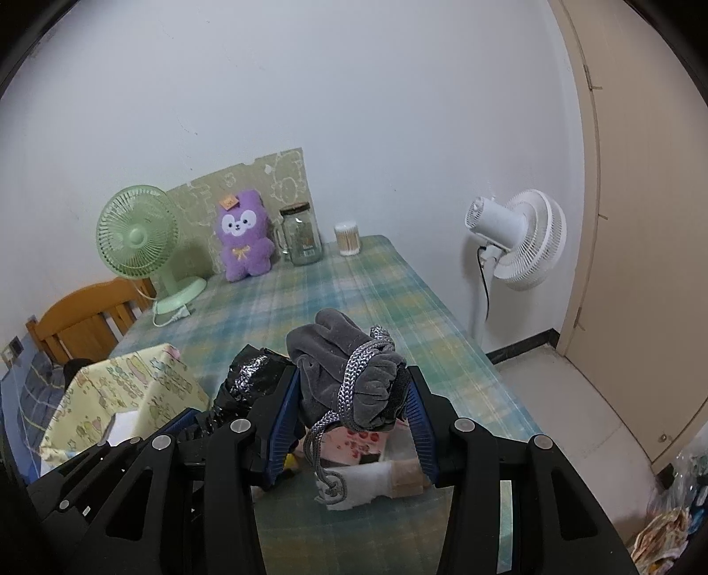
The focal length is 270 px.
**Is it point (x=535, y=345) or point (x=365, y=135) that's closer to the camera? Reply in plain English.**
Looking at point (x=535, y=345) and point (x=365, y=135), the camera sits closer to point (x=365, y=135).

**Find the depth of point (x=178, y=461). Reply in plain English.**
From the lens, point (x=178, y=461) is about 6.0 cm away.

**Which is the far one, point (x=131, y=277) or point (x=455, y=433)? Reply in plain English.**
For point (x=131, y=277) versus point (x=455, y=433), the deeper object is point (x=131, y=277).

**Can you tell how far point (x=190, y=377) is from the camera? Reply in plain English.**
From the viewpoint of this photo, point (x=190, y=377) is 27.1 cm away.

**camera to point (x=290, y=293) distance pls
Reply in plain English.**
Point (x=290, y=293) is at a depth of 52.2 cm.

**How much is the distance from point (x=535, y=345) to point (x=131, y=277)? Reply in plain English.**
Point (x=131, y=277) lies at a distance from point (x=535, y=345) of about 160.2 cm.

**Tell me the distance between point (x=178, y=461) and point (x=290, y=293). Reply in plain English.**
Point (x=178, y=461) and point (x=290, y=293) are 47.2 cm apart.

